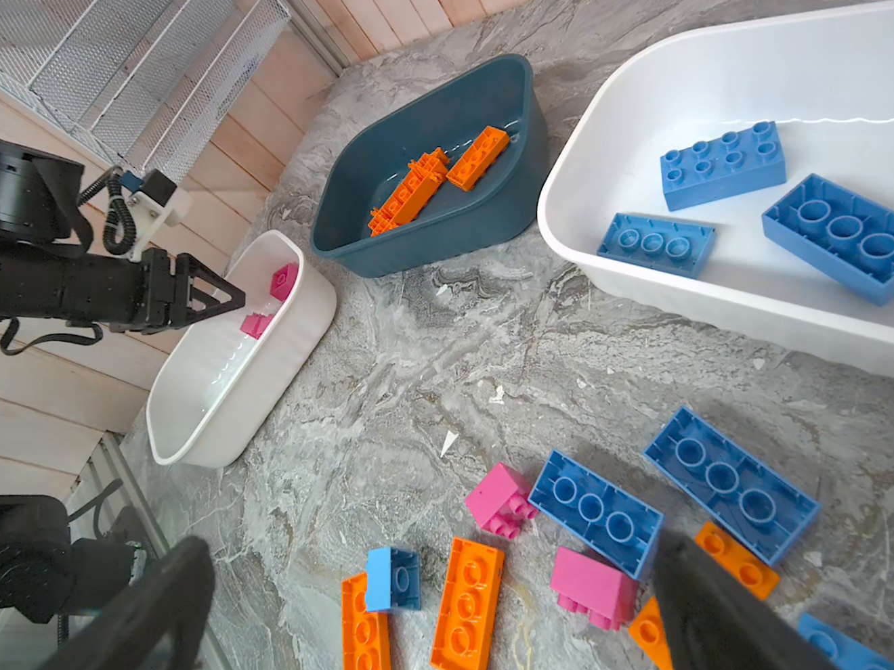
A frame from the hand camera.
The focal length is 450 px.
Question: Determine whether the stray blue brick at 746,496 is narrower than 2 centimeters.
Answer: no

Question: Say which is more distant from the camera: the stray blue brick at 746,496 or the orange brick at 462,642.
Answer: the orange brick

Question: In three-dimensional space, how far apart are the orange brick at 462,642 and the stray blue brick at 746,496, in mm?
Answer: approximately 169 millimeters

